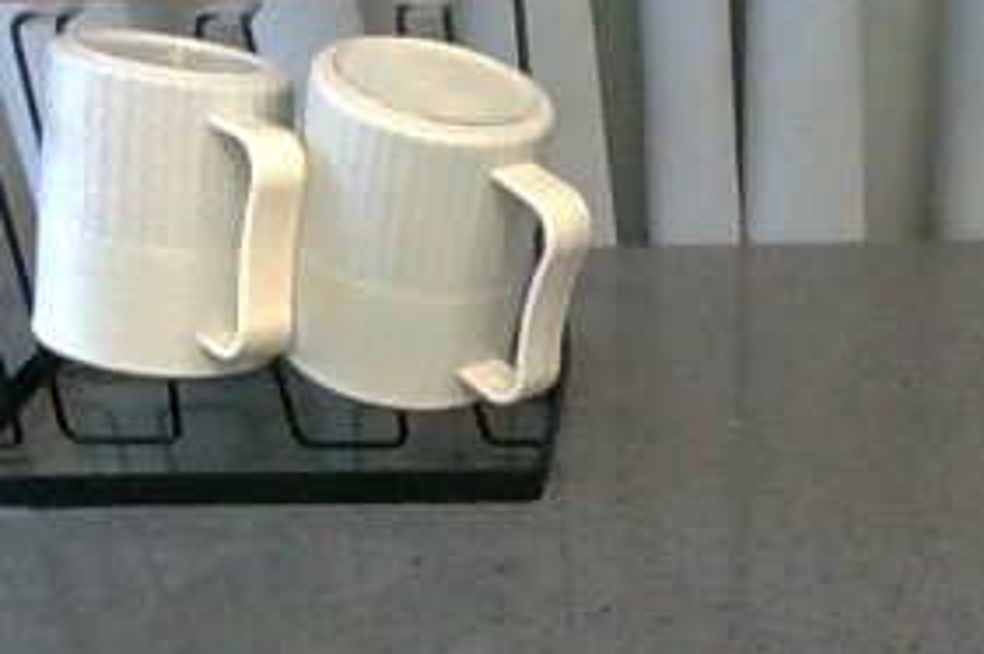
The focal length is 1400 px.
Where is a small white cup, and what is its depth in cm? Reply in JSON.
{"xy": [169, 148], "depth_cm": 42.5}
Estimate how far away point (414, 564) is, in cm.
46.9
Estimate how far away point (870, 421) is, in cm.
54.9
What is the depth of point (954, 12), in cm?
68.3
